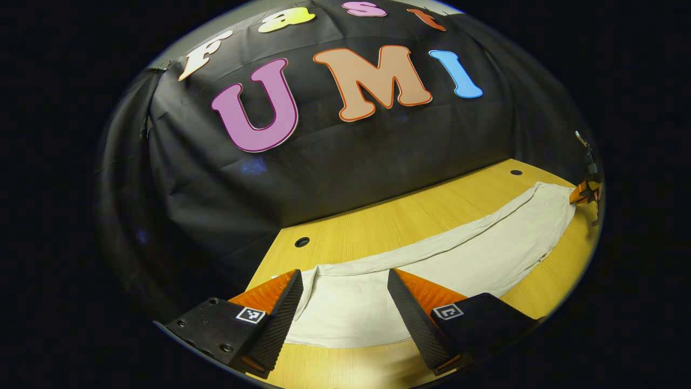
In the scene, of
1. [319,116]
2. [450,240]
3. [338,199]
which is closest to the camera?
[450,240]

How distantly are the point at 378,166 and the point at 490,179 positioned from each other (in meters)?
0.426

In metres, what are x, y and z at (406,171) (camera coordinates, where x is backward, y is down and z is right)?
(-0.544, -0.101, 0.205)

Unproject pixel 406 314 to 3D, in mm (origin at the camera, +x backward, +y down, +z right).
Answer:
(-87, 89, 42)

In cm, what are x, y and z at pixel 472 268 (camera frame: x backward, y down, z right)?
(-22.4, 14.3, 22.8)

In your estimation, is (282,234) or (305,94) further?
(282,234)

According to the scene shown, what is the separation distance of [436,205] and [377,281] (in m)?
0.320

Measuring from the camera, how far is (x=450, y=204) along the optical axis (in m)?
0.444

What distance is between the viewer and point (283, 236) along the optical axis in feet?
1.985

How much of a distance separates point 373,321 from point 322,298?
0.123 metres

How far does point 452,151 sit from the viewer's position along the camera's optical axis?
50.8 cm

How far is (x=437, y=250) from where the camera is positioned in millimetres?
307

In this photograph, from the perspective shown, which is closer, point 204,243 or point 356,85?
point 356,85

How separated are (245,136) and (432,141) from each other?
59.6 centimetres

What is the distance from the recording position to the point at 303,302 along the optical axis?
28.9 centimetres

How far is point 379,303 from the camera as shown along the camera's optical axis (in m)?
0.244

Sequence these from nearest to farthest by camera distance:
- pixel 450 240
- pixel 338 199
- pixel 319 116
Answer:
pixel 450 240 < pixel 319 116 < pixel 338 199

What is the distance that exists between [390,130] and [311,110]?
0.242 metres

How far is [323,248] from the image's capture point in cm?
47.1

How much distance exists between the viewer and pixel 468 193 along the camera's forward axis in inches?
17.79

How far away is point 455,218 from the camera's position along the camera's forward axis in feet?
1.256

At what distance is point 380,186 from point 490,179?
1.381 feet

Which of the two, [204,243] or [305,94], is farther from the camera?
[204,243]
